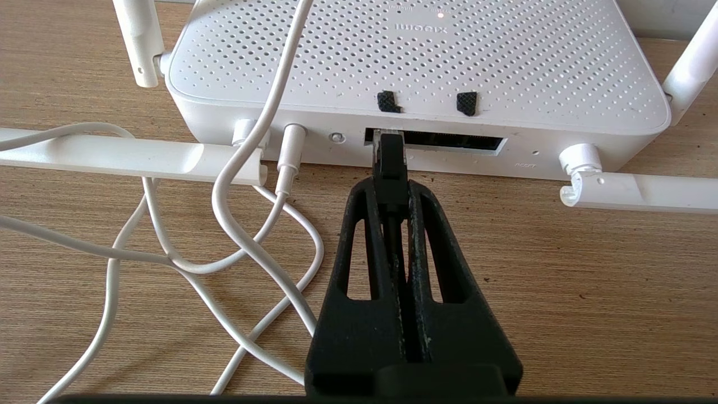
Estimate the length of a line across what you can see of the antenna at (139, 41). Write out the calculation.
True size ≈ 1.4 cm
Edge pixels: (125, 45), (161, 36)
Size in the image = sqrt((161 - 125)^2 + (45 - 36)^2) = 37 px
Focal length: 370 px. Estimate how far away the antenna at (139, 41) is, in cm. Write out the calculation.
Distance = focal length * true size / size in the image = 370 * 1.4 / 37 = 14.0 cm
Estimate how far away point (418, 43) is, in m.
0.153
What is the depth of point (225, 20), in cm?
15.4
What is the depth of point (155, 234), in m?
0.143
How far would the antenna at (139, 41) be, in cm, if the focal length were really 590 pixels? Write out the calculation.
Distance = focal length * true size / size in the image = 590 * 1.4 / 37 = 22.3 cm
